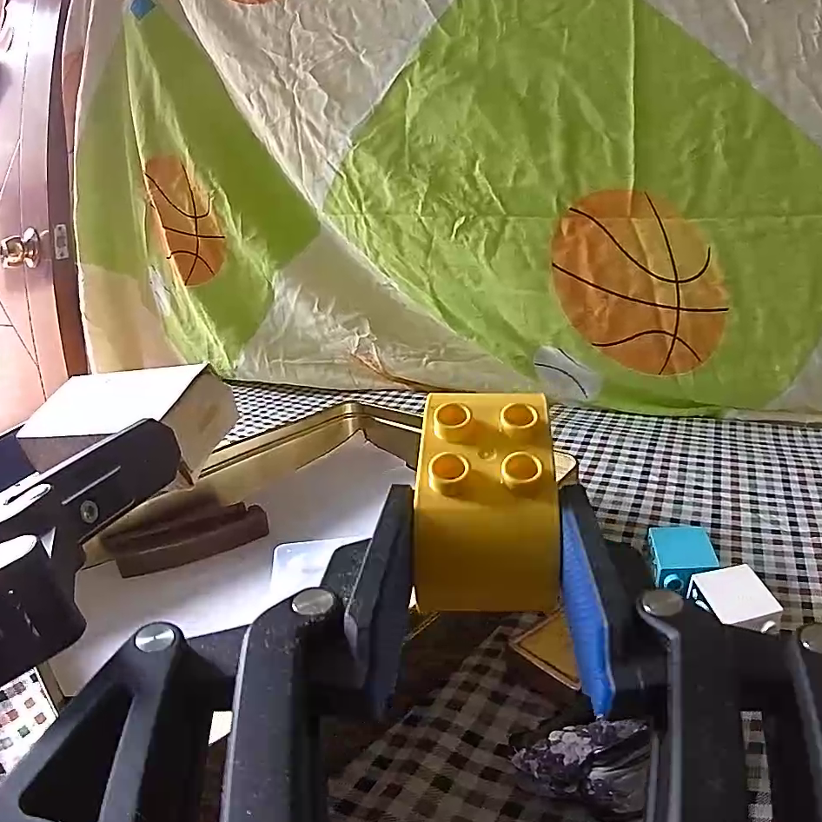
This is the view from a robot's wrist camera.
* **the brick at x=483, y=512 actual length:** 52 millimetres
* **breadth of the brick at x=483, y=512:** 31 millimetres
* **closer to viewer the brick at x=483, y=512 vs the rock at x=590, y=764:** The brick
